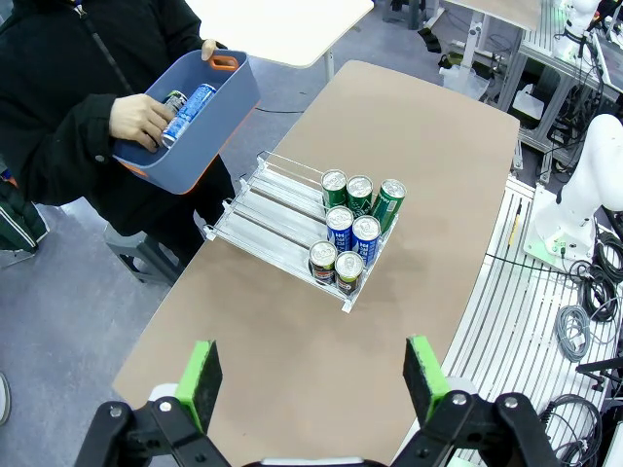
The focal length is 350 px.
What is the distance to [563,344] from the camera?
0.73 metres

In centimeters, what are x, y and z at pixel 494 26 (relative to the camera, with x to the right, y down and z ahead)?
(173.5, -199.4, 259.2)

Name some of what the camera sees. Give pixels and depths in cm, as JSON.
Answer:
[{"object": "bin", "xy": [219, 102], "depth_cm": 58.2}]

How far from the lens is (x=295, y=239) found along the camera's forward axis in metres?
0.79

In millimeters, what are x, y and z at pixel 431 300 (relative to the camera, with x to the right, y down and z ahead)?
(251, 136, 703)

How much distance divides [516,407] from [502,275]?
0.88 meters

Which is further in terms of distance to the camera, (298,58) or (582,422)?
(298,58)

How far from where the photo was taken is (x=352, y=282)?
0.64m

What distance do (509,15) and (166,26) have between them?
1470 millimetres

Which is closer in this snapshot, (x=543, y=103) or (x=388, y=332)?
(x=388, y=332)

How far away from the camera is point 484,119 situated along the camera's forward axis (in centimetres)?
92.0

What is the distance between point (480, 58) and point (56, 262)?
347.4 centimetres

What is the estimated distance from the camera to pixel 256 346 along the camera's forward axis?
0.69 meters

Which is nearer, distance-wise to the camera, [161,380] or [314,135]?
[161,380]

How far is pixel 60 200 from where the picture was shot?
577 millimetres

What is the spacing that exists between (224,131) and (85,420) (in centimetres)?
174.7

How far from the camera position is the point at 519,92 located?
1819mm

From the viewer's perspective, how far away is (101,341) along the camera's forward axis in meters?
1.60
